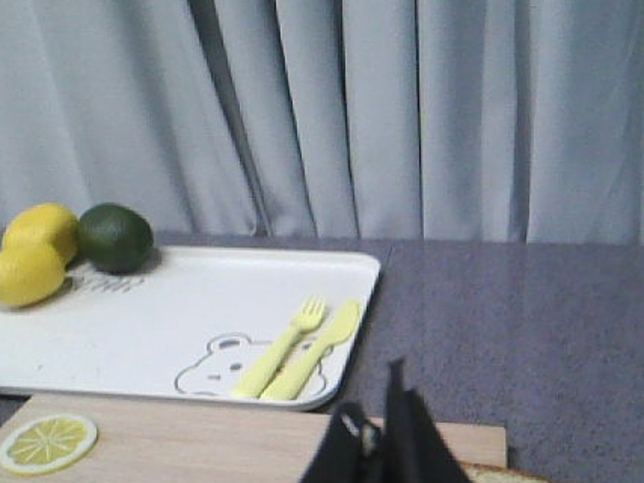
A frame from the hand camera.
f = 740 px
**What distance is the surface at (150, 58) from the camera at in inches?**
~32.3 inches

**The surface at (112, 234) — depth in inches?**
~29.0 inches

**Compute the depth of the surface at (403, 313) in camera coordinates. I need it in inches.**
~25.9 inches

**Please tell me whether the surface at (119, 12) or the surface at (499, 474) is farther from the camera.**
the surface at (119, 12)

**dist the surface at (499, 474) to the surface at (131, 224) in inches?**
~18.5 inches

